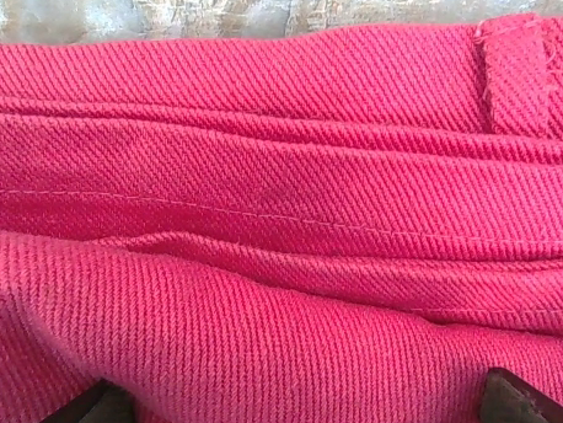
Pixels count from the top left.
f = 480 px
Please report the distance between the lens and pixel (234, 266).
Roughly 9.4 centimetres.
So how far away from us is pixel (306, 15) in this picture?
Roughly 10.3 centimetres.
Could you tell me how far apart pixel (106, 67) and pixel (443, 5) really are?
Roughly 6.9 centimetres.
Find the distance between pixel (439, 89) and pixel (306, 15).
Roughly 3.3 centimetres.
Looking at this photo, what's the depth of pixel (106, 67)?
Roughly 9.5 centimetres.
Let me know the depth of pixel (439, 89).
Roughly 9.0 centimetres.
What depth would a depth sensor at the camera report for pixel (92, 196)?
Roughly 9.7 centimetres.
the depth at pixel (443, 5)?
Roughly 10.0 centimetres.
